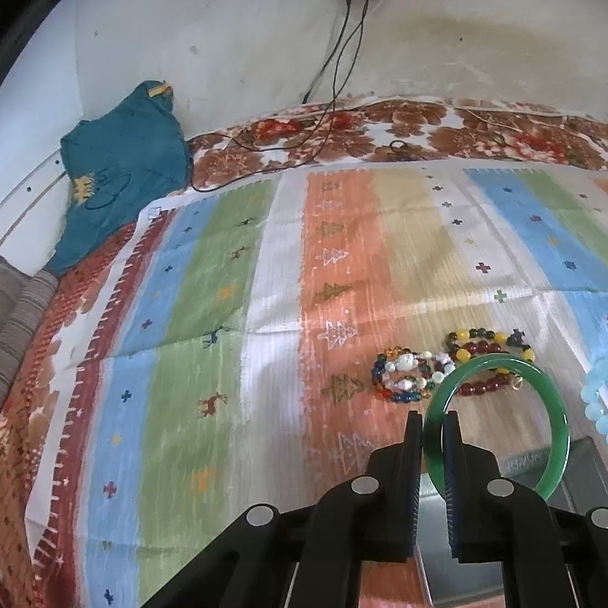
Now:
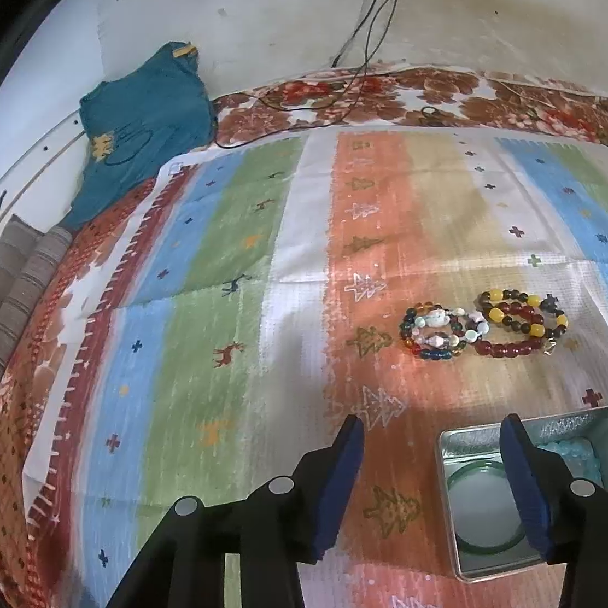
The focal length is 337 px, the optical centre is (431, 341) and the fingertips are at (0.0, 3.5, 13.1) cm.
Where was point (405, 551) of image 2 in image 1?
[386, 584]
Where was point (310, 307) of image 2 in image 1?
[286, 357]
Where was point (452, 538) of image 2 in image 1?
[422, 570]
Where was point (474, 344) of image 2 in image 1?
[441, 385]
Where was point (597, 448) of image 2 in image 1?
[567, 480]
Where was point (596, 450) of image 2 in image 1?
[566, 483]
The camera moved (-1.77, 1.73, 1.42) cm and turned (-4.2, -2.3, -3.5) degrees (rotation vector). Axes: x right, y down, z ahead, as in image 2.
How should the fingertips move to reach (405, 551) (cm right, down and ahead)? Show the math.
Same point in image 1: (386, 584)
Lens distortion: too large to triangulate
Depth ~ 19.8 cm
Right of the camera ~ -1.8 cm
Down from the camera ~ 14.4 cm
From the fingertips = (right, down, depth) - fingertips = (-1.8, 14.4, 19.8) - (0.0, 3.5, 13.1) = (-1.8, 10.9, 6.7) cm
Between the fingers? no
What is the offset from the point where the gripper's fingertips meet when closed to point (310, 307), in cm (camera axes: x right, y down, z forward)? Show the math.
Same point in image 1: (286, 357)
Lens distortion: too large to triangulate
Depth ~ 31.2 cm
Right of the camera ~ -11.7 cm
Down from the camera ~ -3.3 cm
From the fingertips = (right, down, depth) - fingertips = (-11.7, -3.3, 31.2) - (0.0, 3.5, 13.1) = (-11.7, -6.8, 18.1) cm
Between the fingers? no
